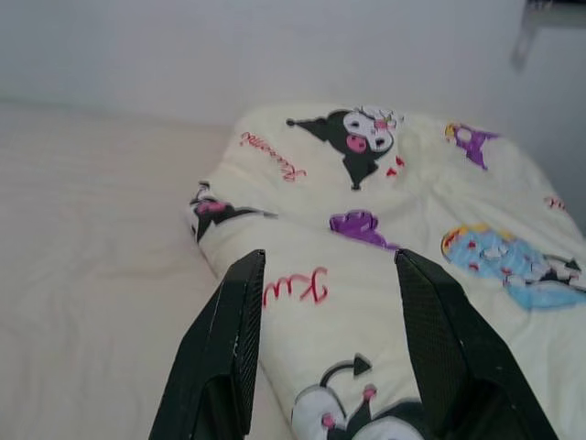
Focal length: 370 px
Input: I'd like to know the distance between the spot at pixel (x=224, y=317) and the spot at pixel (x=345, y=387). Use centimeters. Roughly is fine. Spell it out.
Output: twenty-seven centimetres
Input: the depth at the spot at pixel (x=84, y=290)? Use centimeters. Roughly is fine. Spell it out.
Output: fifty centimetres
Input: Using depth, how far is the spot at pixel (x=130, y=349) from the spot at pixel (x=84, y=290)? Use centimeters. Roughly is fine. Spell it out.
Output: thirteen centimetres
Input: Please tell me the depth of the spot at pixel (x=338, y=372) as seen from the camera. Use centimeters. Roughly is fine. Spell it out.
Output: thirty-two centimetres
